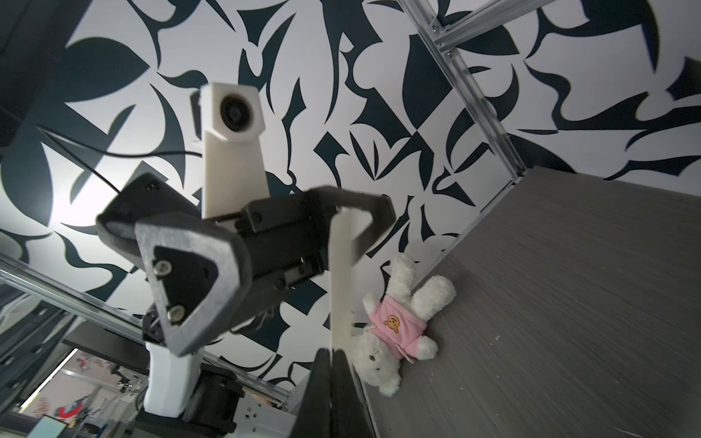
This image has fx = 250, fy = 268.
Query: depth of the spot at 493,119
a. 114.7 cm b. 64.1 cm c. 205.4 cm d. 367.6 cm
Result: b
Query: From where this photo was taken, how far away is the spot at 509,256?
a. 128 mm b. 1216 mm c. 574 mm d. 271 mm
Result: c
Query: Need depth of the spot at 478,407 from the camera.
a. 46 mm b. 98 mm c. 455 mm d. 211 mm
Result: c
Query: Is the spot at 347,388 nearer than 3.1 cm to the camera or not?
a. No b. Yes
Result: a
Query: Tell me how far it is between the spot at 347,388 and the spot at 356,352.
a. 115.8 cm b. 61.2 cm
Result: b
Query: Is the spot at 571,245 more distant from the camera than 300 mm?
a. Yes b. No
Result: a
